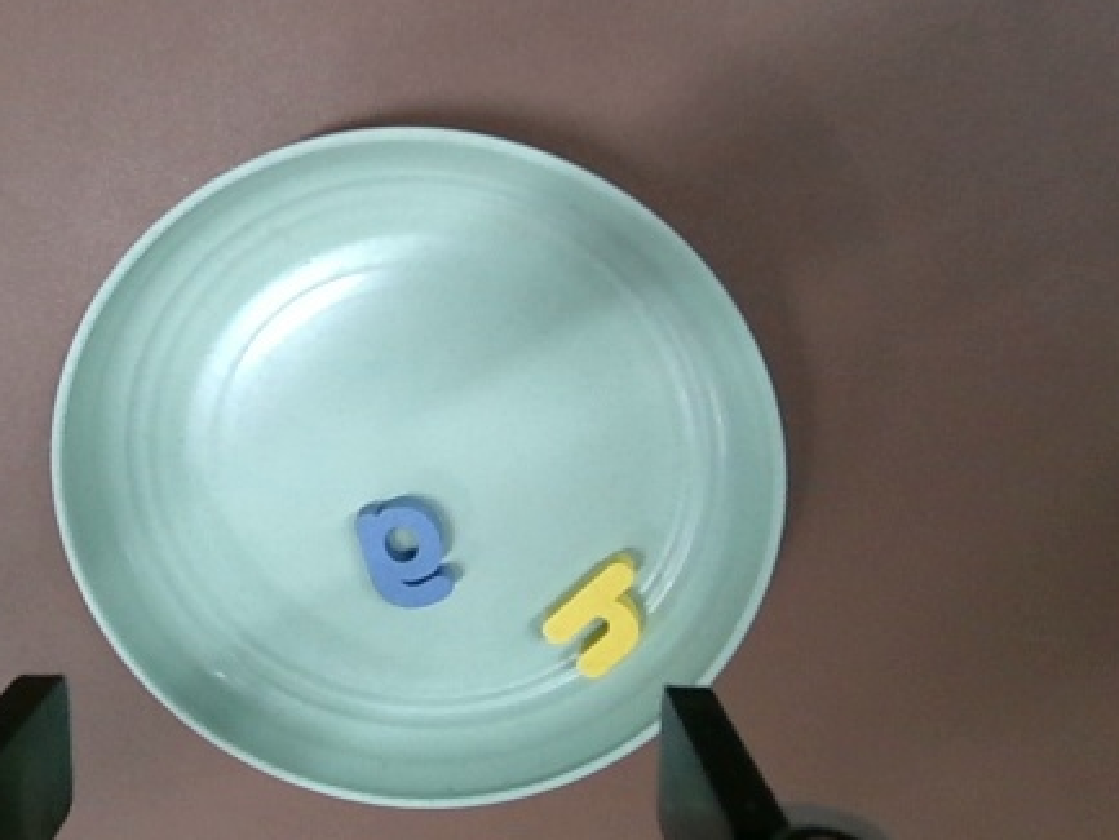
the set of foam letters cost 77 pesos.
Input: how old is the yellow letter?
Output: can't tell from the photo
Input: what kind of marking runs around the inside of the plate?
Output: faint circular rings
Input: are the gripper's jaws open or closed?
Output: they're open, with a wide gap between them.
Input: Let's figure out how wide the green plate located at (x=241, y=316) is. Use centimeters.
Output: 19.7 cm
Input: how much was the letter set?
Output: 77 pesos
